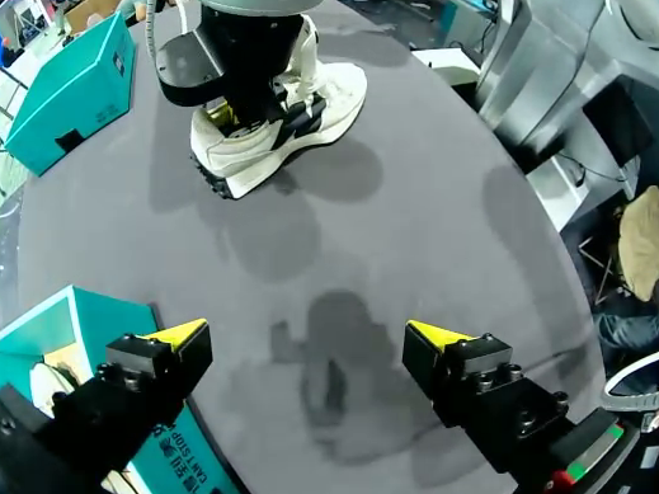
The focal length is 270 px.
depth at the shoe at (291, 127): 29.5cm.
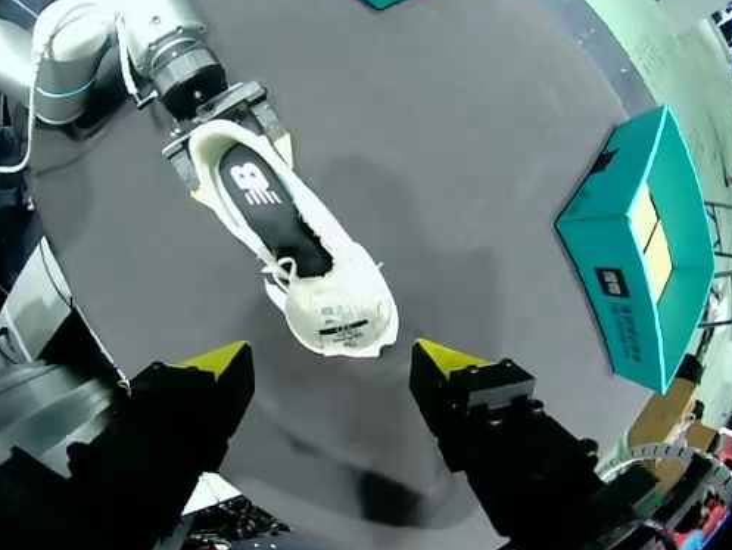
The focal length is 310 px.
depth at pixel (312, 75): 33.0cm.
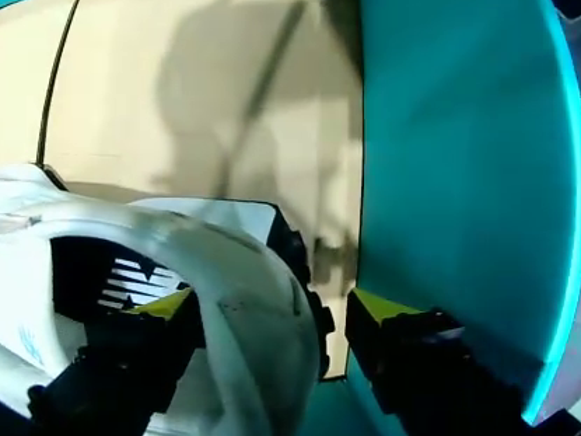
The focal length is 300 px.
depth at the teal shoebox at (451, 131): 9.3cm.
